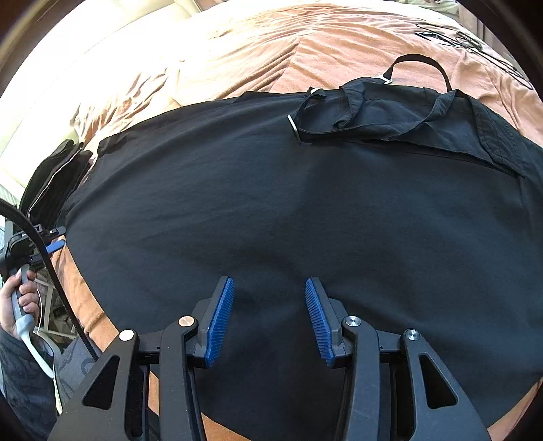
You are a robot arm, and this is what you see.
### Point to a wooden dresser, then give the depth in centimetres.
I'd need a view that shows the wooden dresser, and this one doesn't.

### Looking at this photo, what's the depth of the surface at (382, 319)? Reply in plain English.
The depth is 9.2 cm.

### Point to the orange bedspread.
(258, 51)

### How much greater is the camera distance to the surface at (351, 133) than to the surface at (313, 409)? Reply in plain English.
Roughly 5.3 cm.

